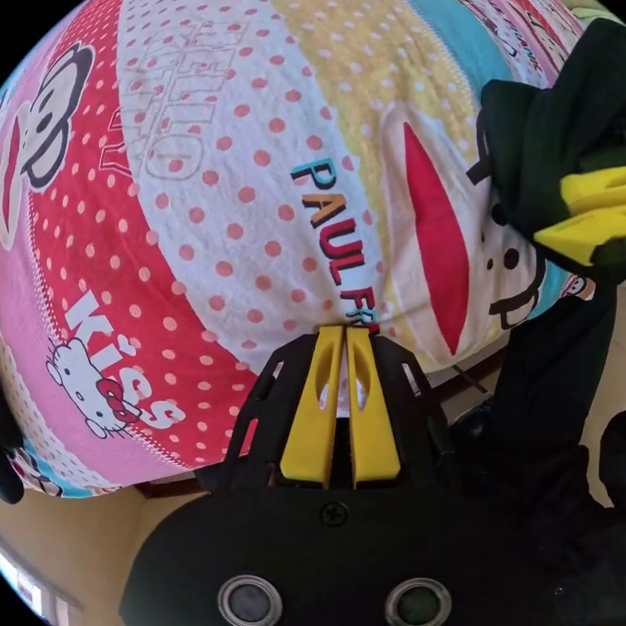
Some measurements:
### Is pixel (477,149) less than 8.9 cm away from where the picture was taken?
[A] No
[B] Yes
[A]

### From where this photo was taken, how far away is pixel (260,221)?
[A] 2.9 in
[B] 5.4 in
[B]

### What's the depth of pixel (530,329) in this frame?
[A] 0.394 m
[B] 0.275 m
[A]

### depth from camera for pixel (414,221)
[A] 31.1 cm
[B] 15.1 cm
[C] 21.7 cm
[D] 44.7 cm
[B]

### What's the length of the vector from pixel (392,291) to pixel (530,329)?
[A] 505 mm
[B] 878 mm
[A]

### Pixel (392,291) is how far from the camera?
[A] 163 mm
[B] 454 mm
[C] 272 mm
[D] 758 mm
[A]

